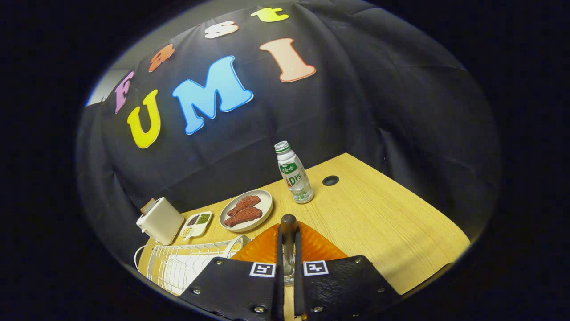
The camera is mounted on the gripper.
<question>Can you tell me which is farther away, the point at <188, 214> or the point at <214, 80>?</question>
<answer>the point at <188, 214></answer>
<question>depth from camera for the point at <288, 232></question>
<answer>113 mm</answer>
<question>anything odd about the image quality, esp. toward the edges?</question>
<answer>It's a fisheye view with strong distortion and black corners around the image circle.</answer>
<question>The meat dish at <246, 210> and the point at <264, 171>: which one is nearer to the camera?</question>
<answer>the meat dish at <246, 210></answer>
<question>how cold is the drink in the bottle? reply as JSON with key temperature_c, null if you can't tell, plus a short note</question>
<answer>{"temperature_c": null, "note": "can't tell temperature from a photo"}</answer>
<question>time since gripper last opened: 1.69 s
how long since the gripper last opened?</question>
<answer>1.69 s</answer>
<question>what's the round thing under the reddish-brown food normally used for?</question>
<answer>holding or serving food</answer>
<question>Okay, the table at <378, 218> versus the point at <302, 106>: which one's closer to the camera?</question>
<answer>the table at <378, 218></answer>
